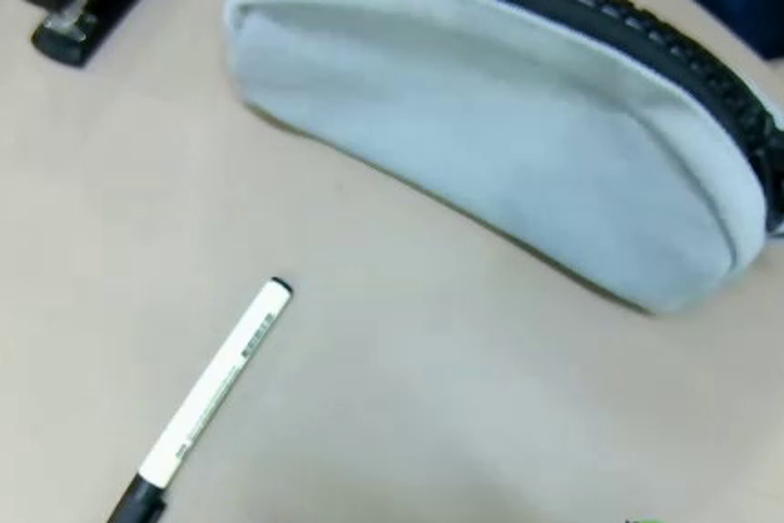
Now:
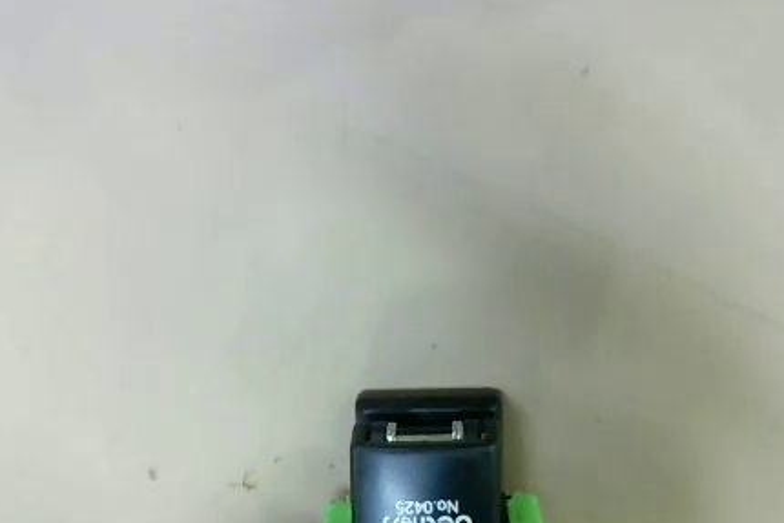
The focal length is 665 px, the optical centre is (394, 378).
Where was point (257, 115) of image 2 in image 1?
[542, 432]
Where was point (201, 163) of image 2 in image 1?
[511, 459]
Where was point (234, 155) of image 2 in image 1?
[530, 455]
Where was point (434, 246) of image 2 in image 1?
[632, 497]
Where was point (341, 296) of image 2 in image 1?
out of view
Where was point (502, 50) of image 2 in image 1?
[657, 391]
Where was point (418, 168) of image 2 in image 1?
[623, 457]
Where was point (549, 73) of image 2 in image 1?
[677, 402]
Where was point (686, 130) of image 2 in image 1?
[736, 421]
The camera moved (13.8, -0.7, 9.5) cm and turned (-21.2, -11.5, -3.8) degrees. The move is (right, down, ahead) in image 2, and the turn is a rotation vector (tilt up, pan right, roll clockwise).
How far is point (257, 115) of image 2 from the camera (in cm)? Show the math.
Match in image 1: (542, 432)
Lens distortion: too large to triangulate
Depth: about 13.5 cm
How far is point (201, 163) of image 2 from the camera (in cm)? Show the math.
Match in image 1: (511, 459)
Lens distortion: too large to triangulate
Depth: about 13.8 cm
